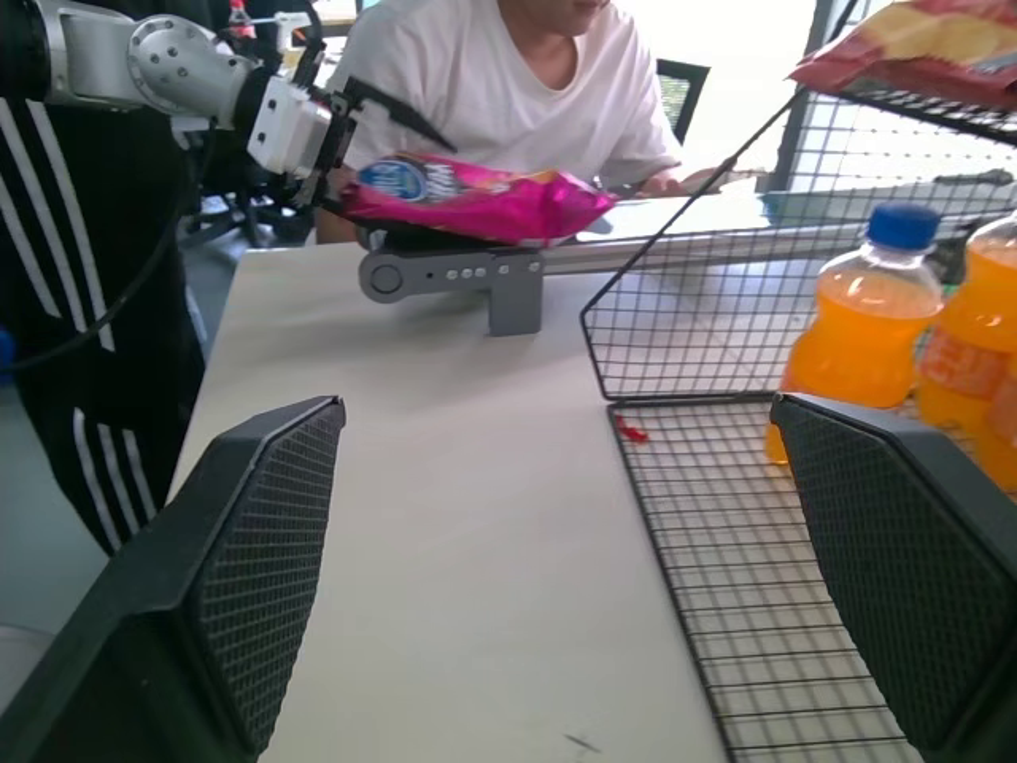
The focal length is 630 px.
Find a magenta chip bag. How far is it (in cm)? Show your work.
Position in the image: (433, 191)
Endpoints: (349, 186), (600, 216)
Apparent size = √((600 - 349)² + (216 - 186)²) = 253 px
Real size ≈ 18.1 cm
Distance from the camera = focal length · real size / apparent size = 630 · 18.1 / 253 = 45.1 cm
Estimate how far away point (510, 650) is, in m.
0.27
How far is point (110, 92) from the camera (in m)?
0.39
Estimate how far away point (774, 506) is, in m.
0.35
